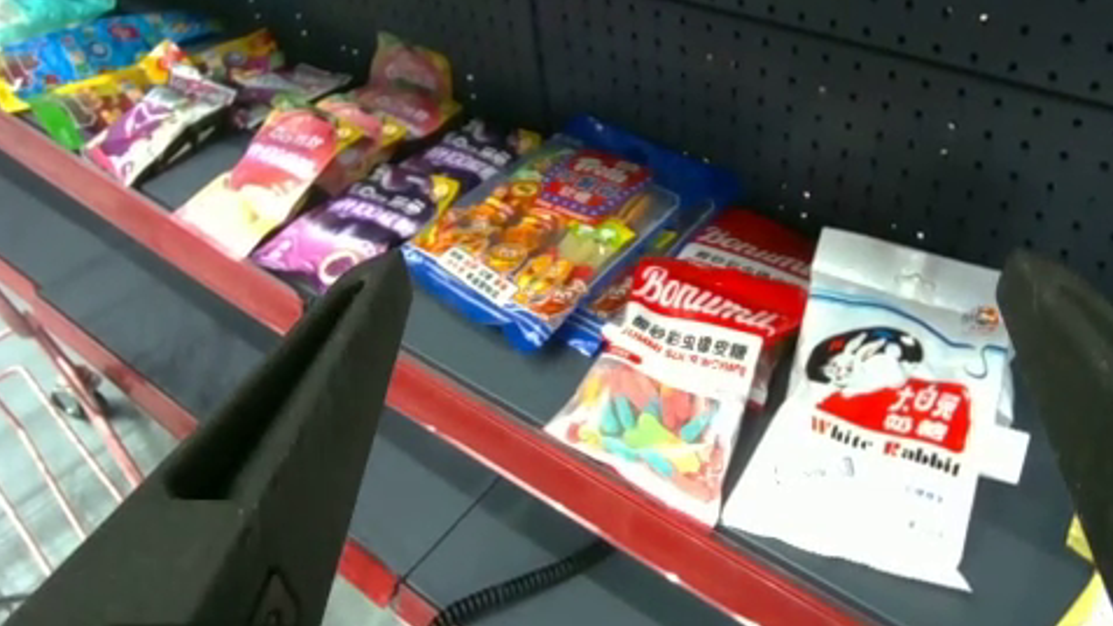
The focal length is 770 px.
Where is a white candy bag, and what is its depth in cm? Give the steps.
Position in the image: (864, 468)
Endpoints: (791, 379), (1009, 441)
Size in pixels = √((1009 − 791)² + (441 − 379)²) = 227 px
Physical size ≈ 13.3 cm
Distance = focal length × physical size / size in pixels = 770 × 13.3 / 227 = 45.1 cm
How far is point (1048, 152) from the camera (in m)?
0.51
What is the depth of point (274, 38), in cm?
94.0
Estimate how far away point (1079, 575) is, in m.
0.43
